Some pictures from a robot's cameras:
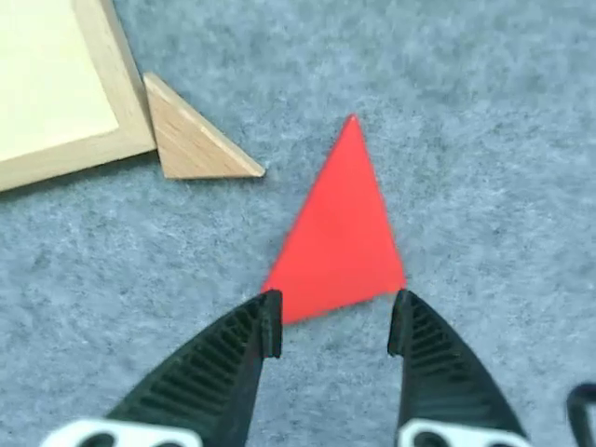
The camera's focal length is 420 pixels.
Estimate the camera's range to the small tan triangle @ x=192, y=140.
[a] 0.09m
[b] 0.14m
[b]
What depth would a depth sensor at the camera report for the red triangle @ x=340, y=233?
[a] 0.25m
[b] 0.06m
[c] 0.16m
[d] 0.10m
[c]
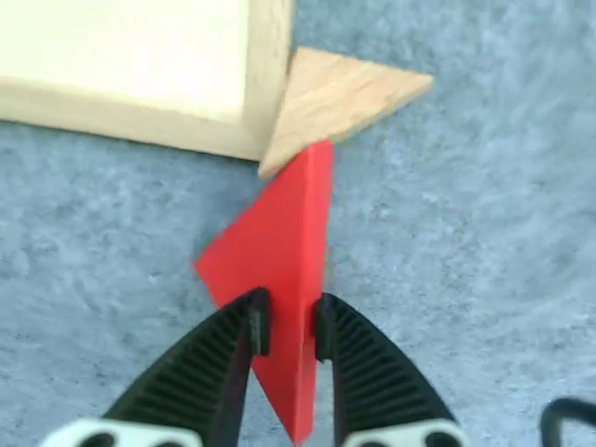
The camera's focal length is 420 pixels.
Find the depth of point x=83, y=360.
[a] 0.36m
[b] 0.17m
[b]
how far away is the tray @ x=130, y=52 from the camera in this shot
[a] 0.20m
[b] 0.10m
[b]
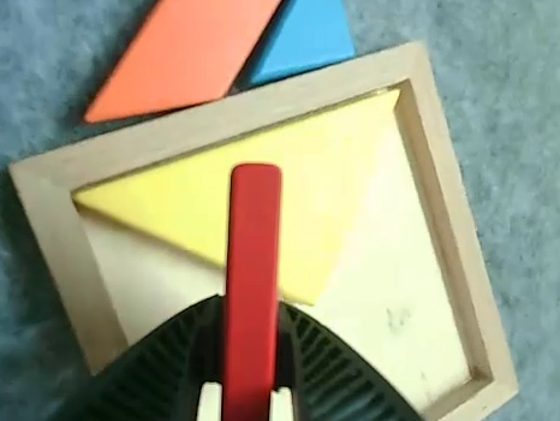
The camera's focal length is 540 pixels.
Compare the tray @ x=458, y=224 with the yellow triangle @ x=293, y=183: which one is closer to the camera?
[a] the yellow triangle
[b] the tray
[a]
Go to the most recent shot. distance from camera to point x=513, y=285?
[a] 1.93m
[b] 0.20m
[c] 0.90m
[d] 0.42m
[b]
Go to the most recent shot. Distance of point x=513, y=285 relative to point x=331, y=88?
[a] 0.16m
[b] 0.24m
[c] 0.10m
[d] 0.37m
[c]
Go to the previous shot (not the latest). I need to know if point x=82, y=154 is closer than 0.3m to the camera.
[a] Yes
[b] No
[a]
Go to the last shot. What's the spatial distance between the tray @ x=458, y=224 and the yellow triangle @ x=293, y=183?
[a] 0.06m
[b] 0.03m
[a]
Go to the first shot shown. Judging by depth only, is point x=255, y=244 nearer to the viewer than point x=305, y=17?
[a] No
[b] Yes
[a]
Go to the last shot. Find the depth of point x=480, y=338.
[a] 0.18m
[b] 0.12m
[a]
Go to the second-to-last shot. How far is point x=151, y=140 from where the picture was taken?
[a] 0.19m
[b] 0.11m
[b]
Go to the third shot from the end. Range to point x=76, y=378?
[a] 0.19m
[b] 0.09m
[a]
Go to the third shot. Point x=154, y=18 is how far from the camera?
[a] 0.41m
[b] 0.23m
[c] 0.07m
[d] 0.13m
[d]
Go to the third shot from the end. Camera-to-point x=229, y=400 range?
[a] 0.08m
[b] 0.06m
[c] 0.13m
[a]
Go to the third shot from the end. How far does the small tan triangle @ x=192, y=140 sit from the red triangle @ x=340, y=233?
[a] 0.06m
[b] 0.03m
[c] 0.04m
[a]
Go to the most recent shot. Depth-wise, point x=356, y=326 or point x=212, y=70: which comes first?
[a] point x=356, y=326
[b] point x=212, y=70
[b]
